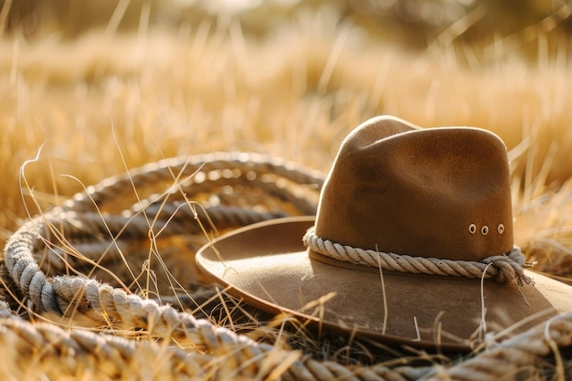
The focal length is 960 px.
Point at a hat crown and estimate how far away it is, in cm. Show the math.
Pixel: (419, 192)
Edges: (324, 186), (509, 197)
Size in the image = √((509 − 324)² + (197 − 186)²) = 185 px
Real size ≈ 17.0 cm
Depth = focal length × real size ÷ size in the image = 960 × 17.0 ÷ 185 = 88.2 cm
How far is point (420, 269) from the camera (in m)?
0.864
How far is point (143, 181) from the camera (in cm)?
116.0
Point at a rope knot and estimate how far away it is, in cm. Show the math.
Pixel: (509, 268)
Edges: (481, 261), (534, 281)
Size in the image = √((534 − 481)² + (281 − 261)²) = 57 px
Real size ≈ 5.1 cm
Depth = focal length × real size ÷ size in the image = 960 × 5.1 ÷ 57 = 85.9 cm
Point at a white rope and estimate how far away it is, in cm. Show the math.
Pixel: (425, 264)
Edges: (304, 244), (531, 279)
Size in the image = √((531 − 304)² + (279 − 244)²) = 230 px
Real size ≈ 20.8 cm
Depth = focal length × real size ÷ size in the image = 960 × 20.8 ÷ 230 = 86.8 cm
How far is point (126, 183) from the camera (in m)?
1.163
